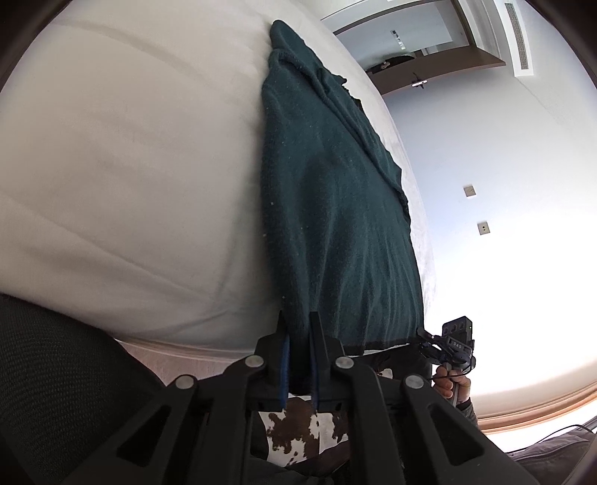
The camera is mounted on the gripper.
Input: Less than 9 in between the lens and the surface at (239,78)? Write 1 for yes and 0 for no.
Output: 1
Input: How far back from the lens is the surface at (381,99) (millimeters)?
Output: 1039 mm
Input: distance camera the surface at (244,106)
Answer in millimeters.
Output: 146 mm
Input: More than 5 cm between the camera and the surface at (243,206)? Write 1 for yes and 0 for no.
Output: 1
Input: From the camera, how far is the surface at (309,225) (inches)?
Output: 6.2 in
